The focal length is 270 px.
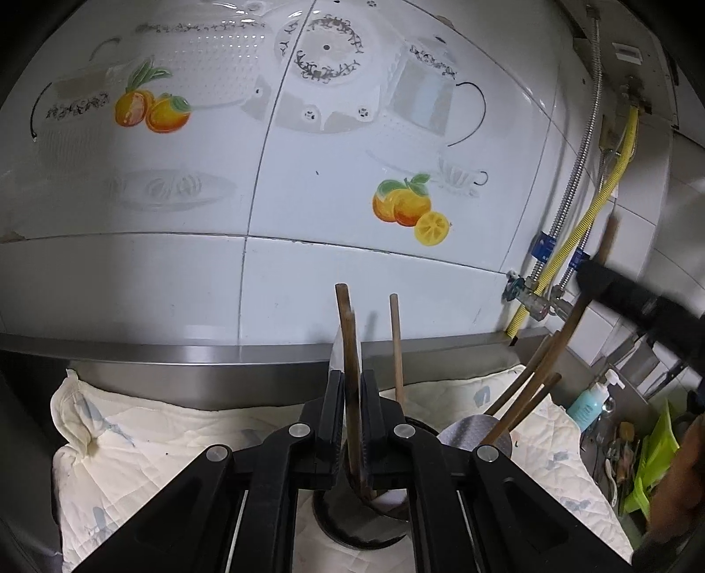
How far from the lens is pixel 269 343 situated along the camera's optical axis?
0.857ft

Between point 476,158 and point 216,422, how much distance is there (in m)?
0.39

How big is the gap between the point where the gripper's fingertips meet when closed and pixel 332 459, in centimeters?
6.0

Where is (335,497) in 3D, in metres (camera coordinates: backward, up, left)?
(-0.183, -0.157, 0.014)

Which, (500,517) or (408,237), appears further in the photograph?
(408,237)

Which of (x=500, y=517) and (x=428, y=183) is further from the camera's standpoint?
(x=428, y=183)

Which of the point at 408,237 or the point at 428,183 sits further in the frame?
the point at 408,237

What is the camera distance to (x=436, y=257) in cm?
28.7

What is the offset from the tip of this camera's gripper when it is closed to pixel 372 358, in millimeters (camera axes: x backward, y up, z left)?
(-165, -23, -22)

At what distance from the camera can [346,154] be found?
0.624ft

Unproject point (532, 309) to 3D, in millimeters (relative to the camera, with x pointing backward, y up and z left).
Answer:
(-339, -4, -266)

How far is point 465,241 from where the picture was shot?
0.958ft

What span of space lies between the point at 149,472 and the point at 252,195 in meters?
0.29

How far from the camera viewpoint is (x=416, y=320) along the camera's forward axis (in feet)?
1.08

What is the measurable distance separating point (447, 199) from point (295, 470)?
26.7 cm

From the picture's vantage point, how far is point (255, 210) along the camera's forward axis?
0.19 m

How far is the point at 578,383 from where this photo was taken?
1.440 feet

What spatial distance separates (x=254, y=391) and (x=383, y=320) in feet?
0.53

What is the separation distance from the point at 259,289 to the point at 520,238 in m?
0.35

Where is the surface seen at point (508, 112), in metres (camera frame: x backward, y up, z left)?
(-0.211, 0.220, -0.177)

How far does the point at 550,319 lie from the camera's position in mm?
537

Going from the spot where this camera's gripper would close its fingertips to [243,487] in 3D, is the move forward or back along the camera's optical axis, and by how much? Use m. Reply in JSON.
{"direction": "back", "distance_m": 0.068}

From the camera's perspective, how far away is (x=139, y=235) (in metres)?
0.16

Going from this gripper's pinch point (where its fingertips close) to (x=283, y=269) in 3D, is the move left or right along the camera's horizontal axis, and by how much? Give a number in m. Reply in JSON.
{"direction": "left", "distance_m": 0.059}

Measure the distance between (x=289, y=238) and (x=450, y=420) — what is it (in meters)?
0.34

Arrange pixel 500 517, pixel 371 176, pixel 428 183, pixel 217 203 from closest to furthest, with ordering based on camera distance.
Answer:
pixel 500 517 → pixel 217 203 → pixel 371 176 → pixel 428 183

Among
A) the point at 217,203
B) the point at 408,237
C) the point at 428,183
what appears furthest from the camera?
the point at 408,237
